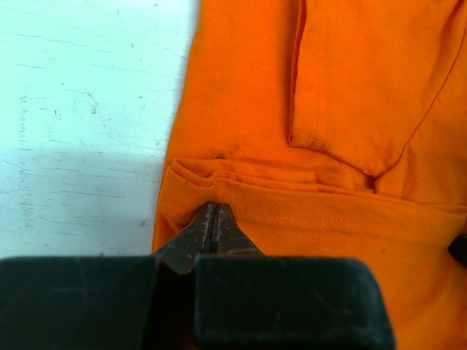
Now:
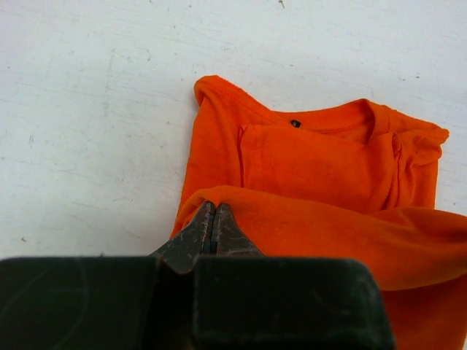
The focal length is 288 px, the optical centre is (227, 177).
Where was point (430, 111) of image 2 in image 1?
out of view
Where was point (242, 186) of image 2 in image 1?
hidden
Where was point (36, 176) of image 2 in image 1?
out of view
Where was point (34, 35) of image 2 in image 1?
out of view
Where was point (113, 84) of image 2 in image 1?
[34, 167]
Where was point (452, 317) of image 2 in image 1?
out of view
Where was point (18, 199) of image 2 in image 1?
out of view
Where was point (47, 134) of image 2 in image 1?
out of view
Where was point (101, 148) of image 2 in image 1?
hidden
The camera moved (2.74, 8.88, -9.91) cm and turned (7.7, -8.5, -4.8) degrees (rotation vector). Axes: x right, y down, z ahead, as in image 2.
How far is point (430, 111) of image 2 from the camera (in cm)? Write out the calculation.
In image 1: out of view, so can't triangulate
Estimated depth ≈ 27.2 cm
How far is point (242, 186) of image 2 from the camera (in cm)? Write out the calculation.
In image 1: hidden, so can't triangulate
Estimated depth ≈ 22.6 cm
